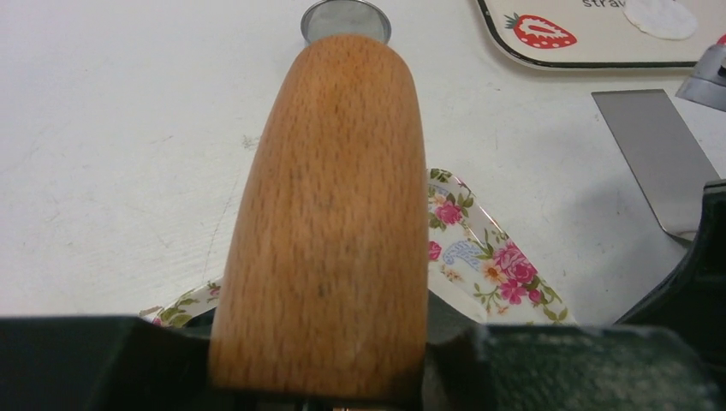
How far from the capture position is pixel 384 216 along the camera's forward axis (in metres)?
0.062

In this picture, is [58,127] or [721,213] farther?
[58,127]

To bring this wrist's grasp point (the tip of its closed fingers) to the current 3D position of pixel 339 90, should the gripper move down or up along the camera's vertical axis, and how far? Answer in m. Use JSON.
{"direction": "up", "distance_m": 0.041}

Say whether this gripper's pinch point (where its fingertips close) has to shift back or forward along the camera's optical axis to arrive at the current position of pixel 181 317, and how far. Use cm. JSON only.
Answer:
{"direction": "forward", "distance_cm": 6.1}

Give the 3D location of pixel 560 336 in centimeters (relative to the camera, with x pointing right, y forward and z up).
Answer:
(1.7, 3.2, -1.1)

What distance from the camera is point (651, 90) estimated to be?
331 millimetres

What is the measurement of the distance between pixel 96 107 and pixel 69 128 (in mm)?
24

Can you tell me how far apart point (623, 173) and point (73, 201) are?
40.0 centimetres

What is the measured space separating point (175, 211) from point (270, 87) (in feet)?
0.405

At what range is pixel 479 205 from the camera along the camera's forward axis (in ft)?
0.833

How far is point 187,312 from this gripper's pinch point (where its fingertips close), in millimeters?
121

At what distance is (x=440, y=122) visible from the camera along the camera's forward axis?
0.295 meters

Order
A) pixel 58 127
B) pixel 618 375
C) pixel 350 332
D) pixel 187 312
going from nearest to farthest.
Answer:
pixel 618 375 < pixel 350 332 < pixel 187 312 < pixel 58 127

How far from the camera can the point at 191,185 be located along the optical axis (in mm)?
254

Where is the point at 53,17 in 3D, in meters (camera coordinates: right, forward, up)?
(-0.262, 0.312, 0.164)

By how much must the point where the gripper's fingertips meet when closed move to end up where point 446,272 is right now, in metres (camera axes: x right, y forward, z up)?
(0.060, 0.088, -0.023)

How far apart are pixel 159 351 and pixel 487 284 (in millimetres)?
225

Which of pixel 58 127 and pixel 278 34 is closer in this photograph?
pixel 58 127

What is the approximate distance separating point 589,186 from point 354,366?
0.951 feet

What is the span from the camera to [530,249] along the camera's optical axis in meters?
0.253

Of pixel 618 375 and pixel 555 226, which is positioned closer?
pixel 618 375

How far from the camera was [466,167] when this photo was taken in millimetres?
278

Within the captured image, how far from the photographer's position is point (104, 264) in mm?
225

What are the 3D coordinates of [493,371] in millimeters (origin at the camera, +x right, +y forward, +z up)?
(11, 30, -13)

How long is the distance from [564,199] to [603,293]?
70 mm

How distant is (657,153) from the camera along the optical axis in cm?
29.9

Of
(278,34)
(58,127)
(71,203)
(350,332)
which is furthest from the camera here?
(278,34)
